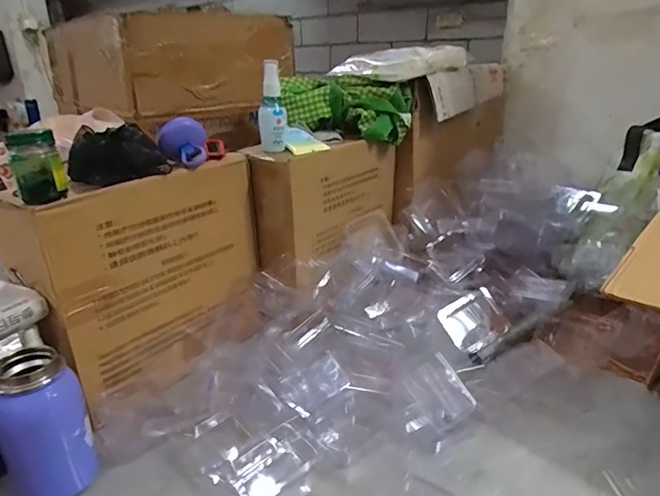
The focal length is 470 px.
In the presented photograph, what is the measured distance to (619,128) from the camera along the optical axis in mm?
903

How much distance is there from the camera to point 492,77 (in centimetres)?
95.1

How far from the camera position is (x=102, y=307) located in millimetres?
528

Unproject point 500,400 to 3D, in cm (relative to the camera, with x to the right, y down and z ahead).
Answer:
(21.1, 18.7, 58.3)

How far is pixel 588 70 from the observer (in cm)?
93.1

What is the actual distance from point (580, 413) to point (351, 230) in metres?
0.404

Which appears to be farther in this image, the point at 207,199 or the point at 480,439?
the point at 207,199

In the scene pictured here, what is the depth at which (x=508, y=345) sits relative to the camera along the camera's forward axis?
26.49 inches

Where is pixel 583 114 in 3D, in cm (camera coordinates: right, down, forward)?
(50.8, -26.8, 95.0)

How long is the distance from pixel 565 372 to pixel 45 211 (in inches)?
24.43

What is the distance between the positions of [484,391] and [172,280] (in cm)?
41.8

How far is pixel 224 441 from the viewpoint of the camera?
52.6cm

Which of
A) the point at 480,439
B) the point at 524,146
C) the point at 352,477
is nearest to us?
the point at 352,477

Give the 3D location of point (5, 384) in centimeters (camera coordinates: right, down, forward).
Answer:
(-28.8, 12.1, 42.0)

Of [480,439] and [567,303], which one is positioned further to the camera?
[567,303]

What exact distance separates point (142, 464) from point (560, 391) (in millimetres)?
496

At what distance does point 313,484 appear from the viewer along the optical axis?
47.0 centimetres

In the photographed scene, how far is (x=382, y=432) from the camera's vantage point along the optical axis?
1.743ft

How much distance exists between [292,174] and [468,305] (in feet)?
1.018

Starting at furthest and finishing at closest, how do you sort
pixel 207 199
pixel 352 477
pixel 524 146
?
pixel 524 146 → pixel 207 199 → pixel 352 477

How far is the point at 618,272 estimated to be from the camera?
1.656ft

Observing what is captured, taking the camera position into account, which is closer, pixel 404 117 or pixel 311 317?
pixel 311 317

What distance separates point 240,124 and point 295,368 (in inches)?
18.72
